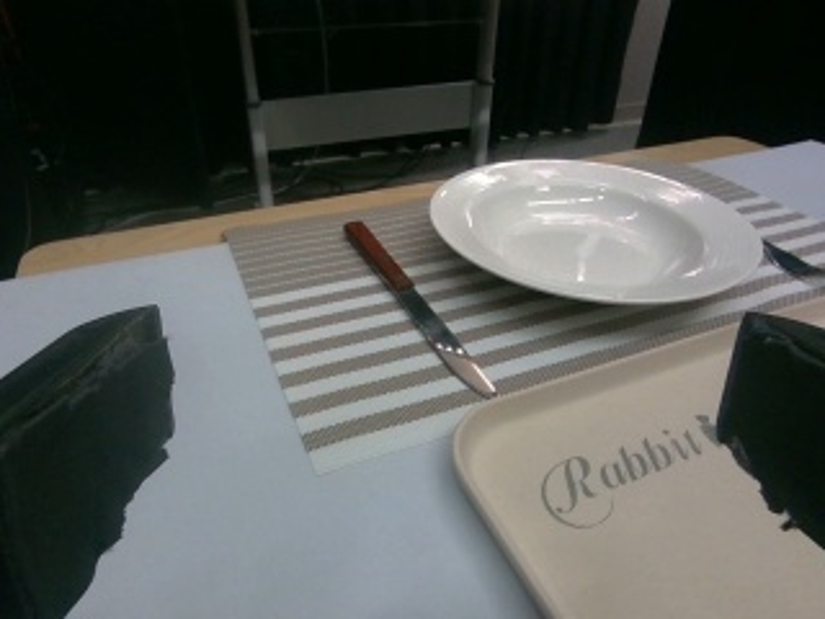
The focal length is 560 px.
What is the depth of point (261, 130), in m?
1.666
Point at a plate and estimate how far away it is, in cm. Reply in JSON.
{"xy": [601, 233], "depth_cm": 41.8}
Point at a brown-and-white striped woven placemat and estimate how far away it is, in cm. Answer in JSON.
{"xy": [375, 393], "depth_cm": 28.6}
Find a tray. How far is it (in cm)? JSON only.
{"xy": [632, 522], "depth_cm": 22.2}
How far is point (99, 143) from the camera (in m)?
1.683
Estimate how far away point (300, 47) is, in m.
1.811
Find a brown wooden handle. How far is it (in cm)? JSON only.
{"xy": [359, 235], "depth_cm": 41.0}
